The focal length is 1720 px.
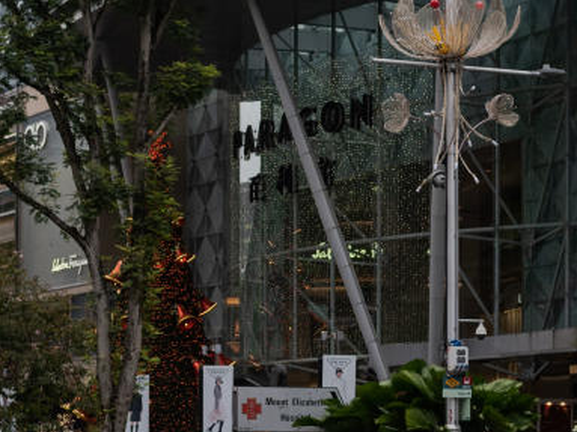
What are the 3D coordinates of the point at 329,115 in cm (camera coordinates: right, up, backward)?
(124, 310, -5336)

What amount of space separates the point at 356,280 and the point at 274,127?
911 cm

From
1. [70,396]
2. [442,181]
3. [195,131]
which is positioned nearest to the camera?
[442,181]

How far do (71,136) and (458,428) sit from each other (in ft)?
29.4

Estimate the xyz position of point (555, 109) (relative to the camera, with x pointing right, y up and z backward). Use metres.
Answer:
(7.50, 3.02, -49.67)

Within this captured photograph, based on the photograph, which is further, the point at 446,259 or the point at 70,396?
the point at 70,396

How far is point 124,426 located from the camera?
31319 millimetres

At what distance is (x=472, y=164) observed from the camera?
52149 mm

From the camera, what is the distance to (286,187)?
56030mm

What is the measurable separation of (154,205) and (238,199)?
28928mm

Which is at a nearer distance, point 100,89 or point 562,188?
point 100,89

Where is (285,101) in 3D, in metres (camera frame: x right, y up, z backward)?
(-0.10, 3.38, -51.16)

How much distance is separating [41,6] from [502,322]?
23.1m

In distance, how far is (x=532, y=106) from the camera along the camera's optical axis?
164ft

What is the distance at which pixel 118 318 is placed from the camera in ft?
138

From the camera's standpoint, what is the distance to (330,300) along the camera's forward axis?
2140 inches

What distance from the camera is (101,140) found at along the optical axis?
30766 millimetres

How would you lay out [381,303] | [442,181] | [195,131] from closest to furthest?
[442,181], [381,303], [195,131]

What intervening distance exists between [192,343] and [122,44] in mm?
10614

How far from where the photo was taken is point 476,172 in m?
51.9

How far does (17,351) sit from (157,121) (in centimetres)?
1289

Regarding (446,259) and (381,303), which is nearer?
(446,259)

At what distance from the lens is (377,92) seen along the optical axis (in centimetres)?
5380
